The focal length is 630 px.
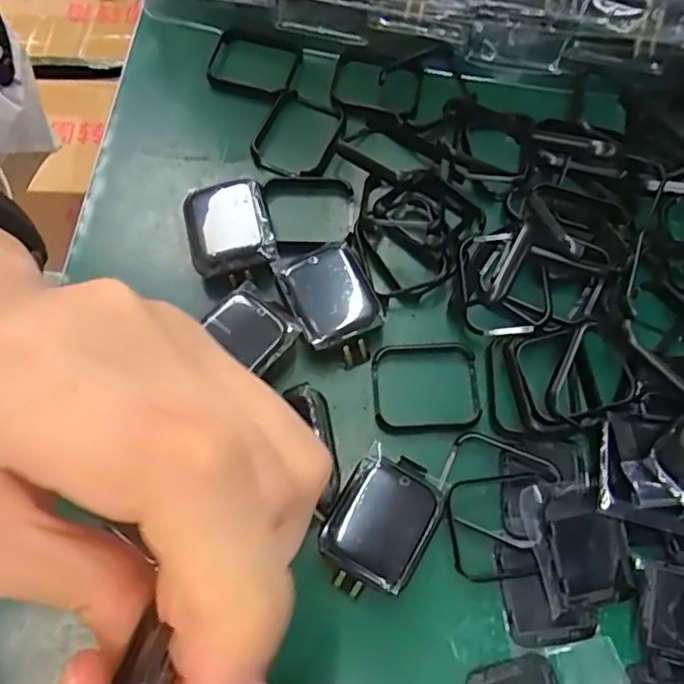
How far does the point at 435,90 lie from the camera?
0.33 metres

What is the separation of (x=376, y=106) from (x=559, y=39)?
0.09 m

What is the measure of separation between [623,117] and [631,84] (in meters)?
0.02

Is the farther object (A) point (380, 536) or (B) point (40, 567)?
(A) point (380, 536)

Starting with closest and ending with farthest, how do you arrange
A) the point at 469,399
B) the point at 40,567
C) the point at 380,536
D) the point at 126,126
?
the point at 40,567 → the point at 380,536 → the point at 469,399 → the point at 126,126

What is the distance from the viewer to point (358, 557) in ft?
0.74

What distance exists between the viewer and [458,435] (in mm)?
255

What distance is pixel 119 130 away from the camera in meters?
0.38

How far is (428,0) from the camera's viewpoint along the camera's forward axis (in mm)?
284

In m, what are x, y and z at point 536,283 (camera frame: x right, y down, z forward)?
(0.088, -0.027, 0.286)

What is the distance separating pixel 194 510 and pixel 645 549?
216mm

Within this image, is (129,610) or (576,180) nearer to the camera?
(129,610)

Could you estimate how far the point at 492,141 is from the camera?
0.31 meters

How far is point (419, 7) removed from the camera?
294 millimetres

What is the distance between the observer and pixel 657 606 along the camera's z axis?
9.02 inches

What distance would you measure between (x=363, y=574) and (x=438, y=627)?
1.42 inches

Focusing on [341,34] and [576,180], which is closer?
[576,180]

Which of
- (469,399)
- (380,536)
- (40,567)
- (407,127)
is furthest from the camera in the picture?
(407,127)

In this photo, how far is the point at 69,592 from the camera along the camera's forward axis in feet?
0.43

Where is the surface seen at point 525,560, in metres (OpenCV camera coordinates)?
(0.070, 0.084, 0.241)

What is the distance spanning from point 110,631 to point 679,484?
0.19 m

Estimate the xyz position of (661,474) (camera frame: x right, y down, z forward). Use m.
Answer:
(0.115, 0.048, 0.226)

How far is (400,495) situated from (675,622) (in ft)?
0.36
